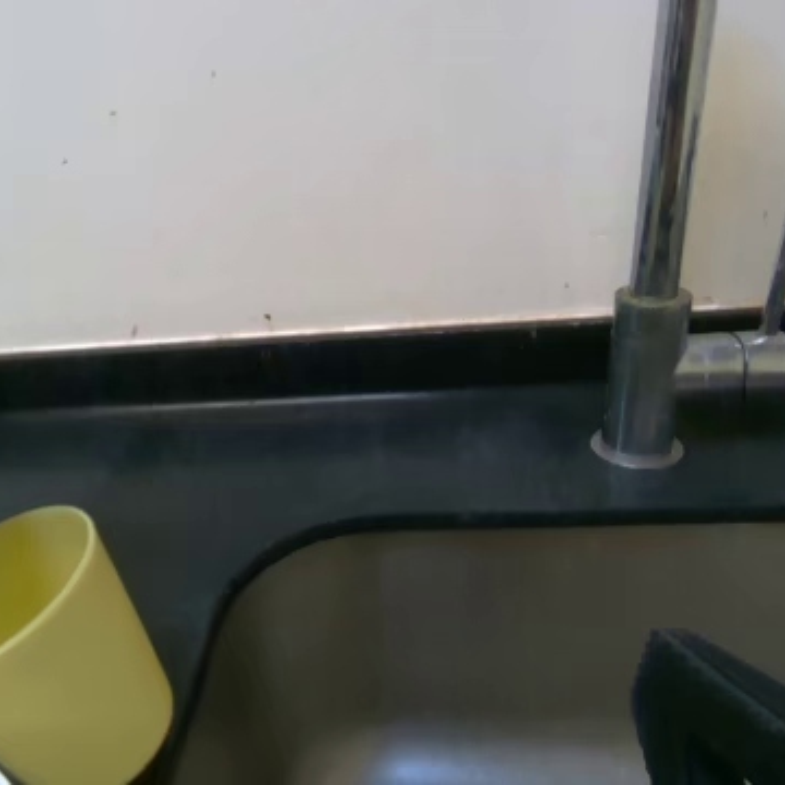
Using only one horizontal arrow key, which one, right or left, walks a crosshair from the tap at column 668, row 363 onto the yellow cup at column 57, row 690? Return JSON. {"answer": "left"}
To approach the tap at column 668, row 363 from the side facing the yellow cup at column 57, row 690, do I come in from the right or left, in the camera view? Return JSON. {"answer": "left"}
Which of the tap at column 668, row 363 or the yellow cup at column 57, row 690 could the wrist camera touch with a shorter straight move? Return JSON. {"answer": "the yellow cup"}
